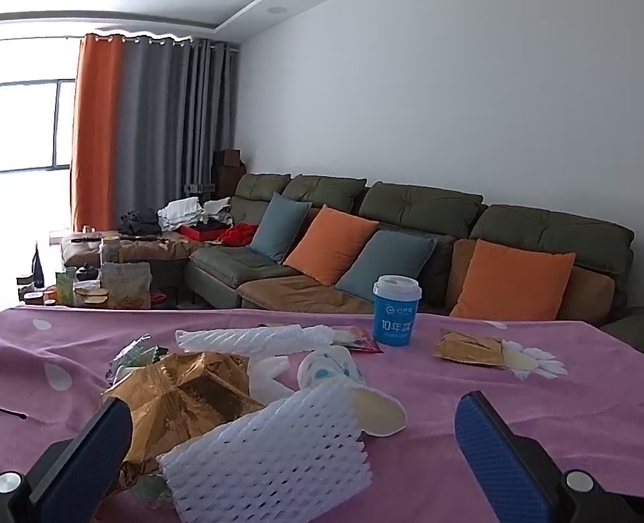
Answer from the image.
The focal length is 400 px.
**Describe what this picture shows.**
A gripper is held over a cloth-covered table with wrappers, white foam netting and a paper cup, with a cushioned sofa and curtains in the living room behind.

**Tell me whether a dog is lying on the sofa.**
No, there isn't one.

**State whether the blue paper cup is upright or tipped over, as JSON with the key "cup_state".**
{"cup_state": "upright"}

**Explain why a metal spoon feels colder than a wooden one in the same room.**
Metal conducts heat away from your hand faster than wood does.

**Is the green sofa at (424, 210) or is the flat gold packet at (470, 347) the farther one from the camera? Answer in a sentence.**
Ranking the green sofa at (424, 210) and the flat gold packet at (470, 347) by depth, the farther comes out as the green sofa.

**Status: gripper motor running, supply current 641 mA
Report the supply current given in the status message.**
641 mA

